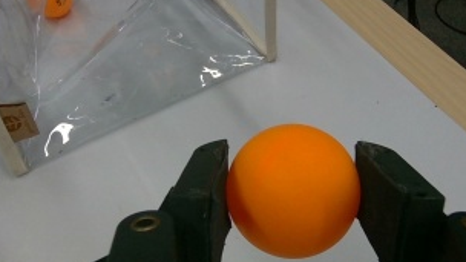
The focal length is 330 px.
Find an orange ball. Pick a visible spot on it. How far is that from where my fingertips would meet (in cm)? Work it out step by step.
Where the fingertips would meet: pixel (291, 167), depth ≈ 11.2 cm
Orange ball: pixel (293, 190), depth ≈ 7.9 cm
Ahead = object depth - fingertip depth = 7.9 - 11.2 = -3.3 cm
Right of the fingertips ≈ -0.2 cm
Down from the fingertips ≈ 0.4 cm
Straight-line distance = √(ahead² + right² + down²) = √((-3.3)² + (-0.2)² + 0.4²) = 3.3 cm
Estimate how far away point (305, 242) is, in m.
0.082
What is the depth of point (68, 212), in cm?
24.6
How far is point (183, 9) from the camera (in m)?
0.367
